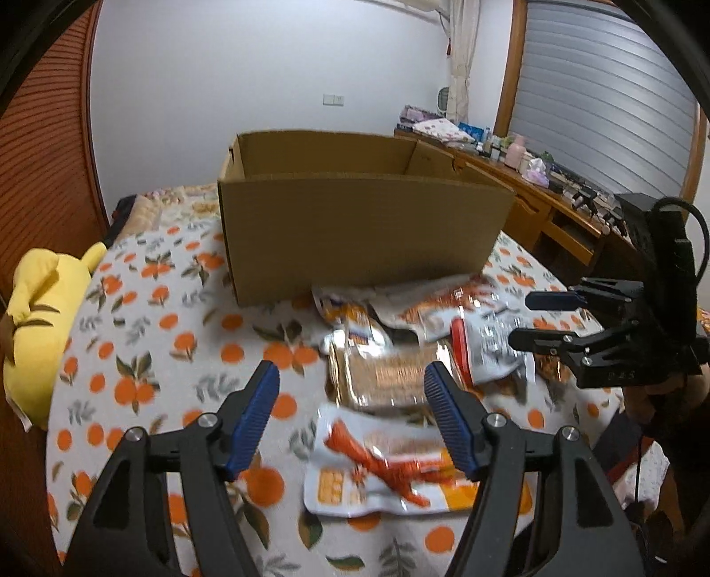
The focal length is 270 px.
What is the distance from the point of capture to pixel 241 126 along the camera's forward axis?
1.592 m

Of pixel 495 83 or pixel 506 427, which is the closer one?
pixel 506 427

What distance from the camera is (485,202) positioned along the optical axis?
0.251 meters

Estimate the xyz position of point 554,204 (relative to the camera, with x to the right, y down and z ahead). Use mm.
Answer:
(1000, -449, 1027)

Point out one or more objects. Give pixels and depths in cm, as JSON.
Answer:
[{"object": "bed", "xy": [146, 319], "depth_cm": 21.0}, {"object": "cracker pack", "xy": [381, 377], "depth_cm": 18.7}, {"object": "box", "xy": [355, 231], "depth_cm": 22.7}]

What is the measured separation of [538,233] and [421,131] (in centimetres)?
112.4

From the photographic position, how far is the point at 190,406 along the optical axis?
0.161 m

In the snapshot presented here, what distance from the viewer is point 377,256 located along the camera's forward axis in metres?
0.256

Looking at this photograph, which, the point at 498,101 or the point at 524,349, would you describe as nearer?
the point at 524,349

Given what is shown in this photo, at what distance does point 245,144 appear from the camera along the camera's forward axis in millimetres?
333

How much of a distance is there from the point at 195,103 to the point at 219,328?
1996mm

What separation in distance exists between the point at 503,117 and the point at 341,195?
2095 millimetres

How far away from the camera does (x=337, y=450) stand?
0.458 feet

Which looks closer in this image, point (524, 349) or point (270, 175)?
point (524, 349)

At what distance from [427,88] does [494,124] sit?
0.757 meters

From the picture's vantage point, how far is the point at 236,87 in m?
1.363

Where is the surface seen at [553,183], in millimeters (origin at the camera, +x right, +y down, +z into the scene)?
(1204, -675, 1216)

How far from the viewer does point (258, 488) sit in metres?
0.130
